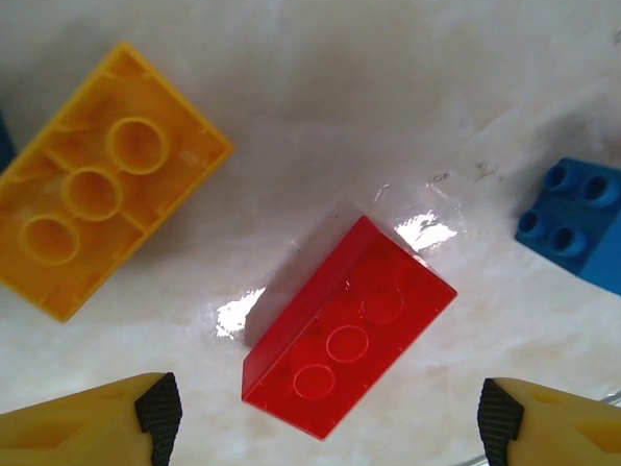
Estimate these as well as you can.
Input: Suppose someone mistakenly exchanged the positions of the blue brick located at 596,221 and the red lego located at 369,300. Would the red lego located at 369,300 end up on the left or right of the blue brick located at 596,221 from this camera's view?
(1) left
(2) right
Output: 2
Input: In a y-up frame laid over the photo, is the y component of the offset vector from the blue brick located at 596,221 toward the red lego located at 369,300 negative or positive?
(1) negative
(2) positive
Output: 1
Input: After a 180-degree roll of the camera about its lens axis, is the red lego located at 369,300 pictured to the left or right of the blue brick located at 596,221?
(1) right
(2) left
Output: 1
